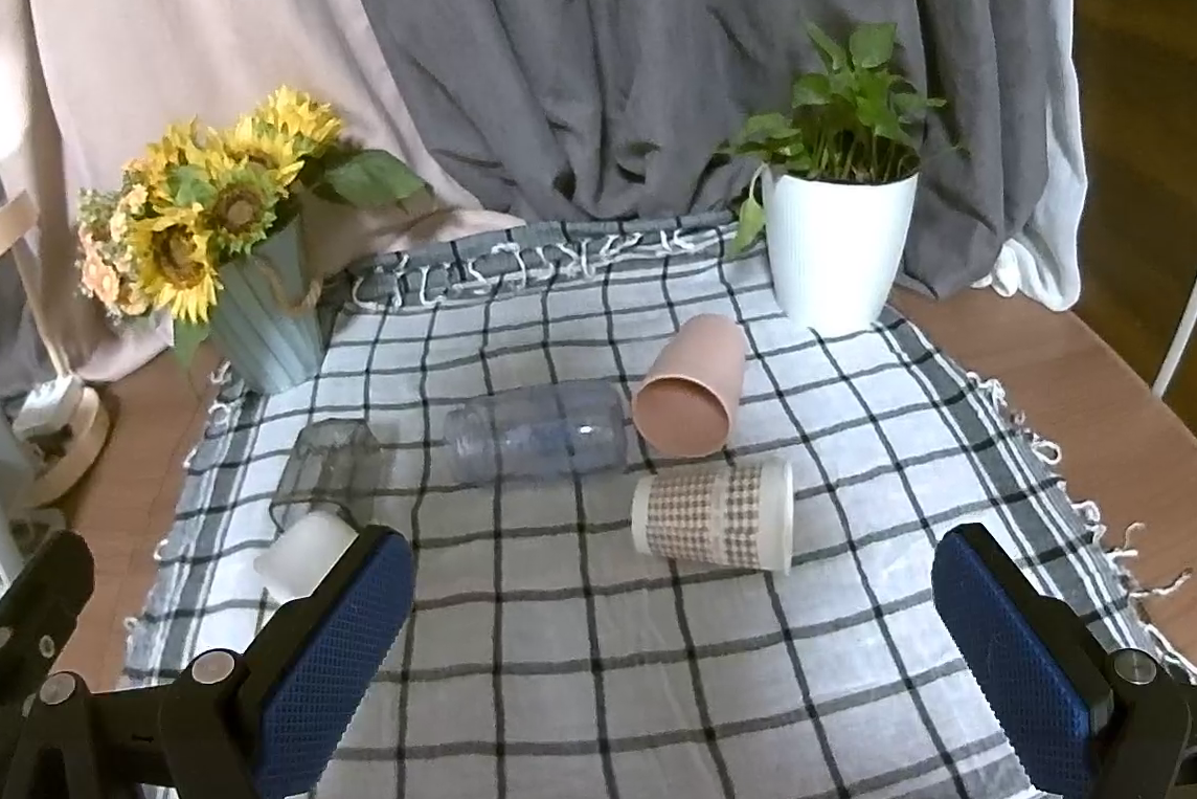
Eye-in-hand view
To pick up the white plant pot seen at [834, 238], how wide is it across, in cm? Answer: About 12.0 centimeters across.
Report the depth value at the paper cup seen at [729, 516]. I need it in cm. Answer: Its depth is about 35.5 centimeters.
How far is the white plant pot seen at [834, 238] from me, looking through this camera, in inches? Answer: Estimated at 20.2 inches.
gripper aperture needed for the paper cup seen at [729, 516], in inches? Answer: Close to 2.2 inches.
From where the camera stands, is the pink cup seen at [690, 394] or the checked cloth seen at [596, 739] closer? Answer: The checked cloth sits closer.
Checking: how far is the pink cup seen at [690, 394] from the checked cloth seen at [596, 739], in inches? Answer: That's roughly 10.1 inches.
